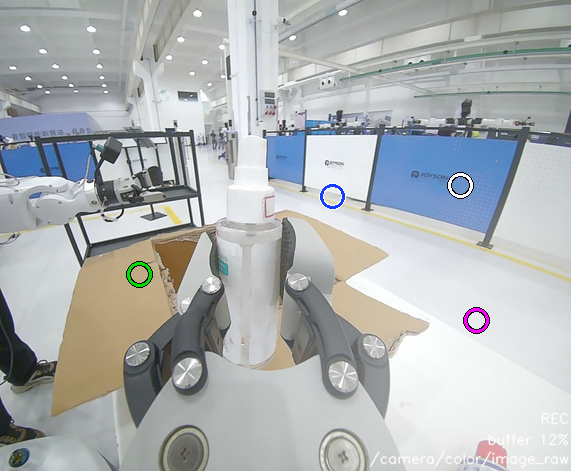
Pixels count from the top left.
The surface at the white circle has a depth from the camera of 2.12 m.
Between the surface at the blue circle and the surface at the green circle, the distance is 3.61 m.
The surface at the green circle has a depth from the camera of 0.34 m.
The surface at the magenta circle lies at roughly 1.22 m from the camera.
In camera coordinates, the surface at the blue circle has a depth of 3.65 m.
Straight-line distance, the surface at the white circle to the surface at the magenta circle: 1.55 m.
